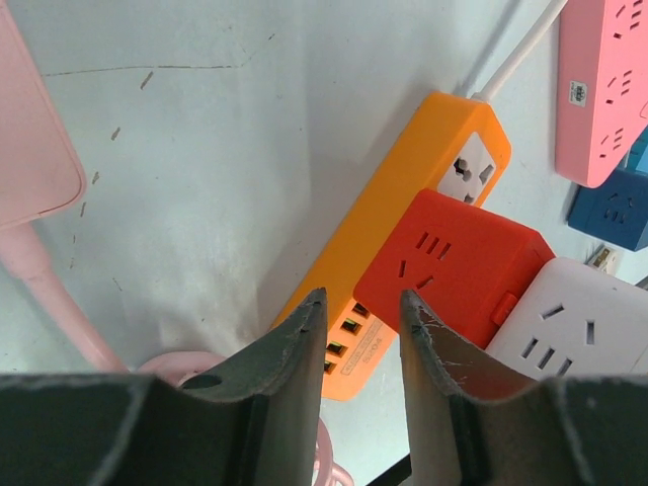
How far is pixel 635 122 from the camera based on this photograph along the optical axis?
0.286 m

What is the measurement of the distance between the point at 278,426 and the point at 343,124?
14.9 cm

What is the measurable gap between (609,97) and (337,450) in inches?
11.55

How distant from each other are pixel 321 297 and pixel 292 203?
67mm

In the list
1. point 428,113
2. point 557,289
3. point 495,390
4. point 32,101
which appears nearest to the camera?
point 495,390

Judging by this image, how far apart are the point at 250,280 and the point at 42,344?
7.7cm

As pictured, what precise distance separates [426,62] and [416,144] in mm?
41

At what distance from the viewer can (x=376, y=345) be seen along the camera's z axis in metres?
0.213

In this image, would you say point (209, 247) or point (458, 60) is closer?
point (209, 247)

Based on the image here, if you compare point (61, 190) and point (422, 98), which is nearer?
point (61, 190)

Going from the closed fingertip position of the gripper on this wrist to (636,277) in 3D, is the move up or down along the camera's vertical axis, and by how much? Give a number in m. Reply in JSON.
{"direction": "down", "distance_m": 0.032}

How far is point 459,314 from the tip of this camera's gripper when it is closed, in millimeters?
38

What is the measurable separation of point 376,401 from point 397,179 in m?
0.171

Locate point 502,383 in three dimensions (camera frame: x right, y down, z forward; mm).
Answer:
(30, 23, 70)

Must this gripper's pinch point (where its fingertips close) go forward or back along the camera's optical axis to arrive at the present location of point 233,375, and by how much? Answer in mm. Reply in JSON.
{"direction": "back", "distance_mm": 69}

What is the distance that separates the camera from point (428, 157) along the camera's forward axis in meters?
0.194

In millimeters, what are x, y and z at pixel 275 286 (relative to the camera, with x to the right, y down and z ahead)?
(-22, 20, 206)

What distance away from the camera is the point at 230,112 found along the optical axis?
0.161m

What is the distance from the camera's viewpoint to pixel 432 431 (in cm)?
7.0

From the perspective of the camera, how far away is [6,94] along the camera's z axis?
0.333ft

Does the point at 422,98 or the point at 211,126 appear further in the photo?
the point at 422,98

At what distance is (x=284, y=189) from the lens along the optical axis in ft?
0.615

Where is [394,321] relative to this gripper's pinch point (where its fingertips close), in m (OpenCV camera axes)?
(0.015, 0.012, 0.025)

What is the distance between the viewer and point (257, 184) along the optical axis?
0.179m

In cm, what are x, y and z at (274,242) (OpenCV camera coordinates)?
(-2.1, 0.0, 19.6)

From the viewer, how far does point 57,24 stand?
0.125m

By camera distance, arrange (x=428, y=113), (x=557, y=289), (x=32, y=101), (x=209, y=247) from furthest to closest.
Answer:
1. (x=428, y=113)
2. (x=209, y=247)
3. (x=557, y=289)
4. (x=32, y=101)
